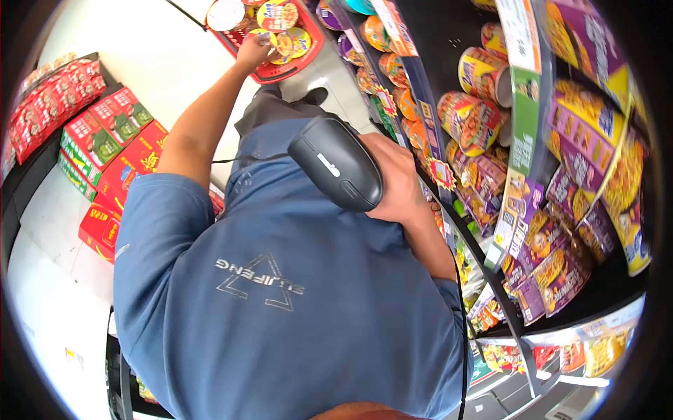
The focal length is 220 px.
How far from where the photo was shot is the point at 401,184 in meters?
0.215

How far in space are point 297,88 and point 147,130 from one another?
849mm

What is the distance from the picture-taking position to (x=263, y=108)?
1.482ft

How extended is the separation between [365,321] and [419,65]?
46.5cm

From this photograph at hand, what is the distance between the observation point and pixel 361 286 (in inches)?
7.37

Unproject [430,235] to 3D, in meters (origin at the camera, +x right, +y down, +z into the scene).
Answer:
(0.149, 0.047, 0.291)

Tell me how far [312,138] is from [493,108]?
428 millimetres

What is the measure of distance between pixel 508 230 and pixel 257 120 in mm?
580

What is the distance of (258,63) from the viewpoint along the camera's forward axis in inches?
14.60

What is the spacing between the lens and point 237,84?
344 millimetres

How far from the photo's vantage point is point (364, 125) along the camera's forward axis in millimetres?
1219

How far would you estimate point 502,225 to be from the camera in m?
0.328

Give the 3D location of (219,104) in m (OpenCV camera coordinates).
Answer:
(-0.182, -0.166, 0.296)

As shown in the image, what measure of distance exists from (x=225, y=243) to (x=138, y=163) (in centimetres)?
102.4

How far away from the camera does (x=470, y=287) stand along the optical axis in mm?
1004

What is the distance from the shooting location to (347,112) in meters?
1.170

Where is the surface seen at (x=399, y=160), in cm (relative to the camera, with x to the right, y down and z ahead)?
(7.4, -4.6, 21.6)
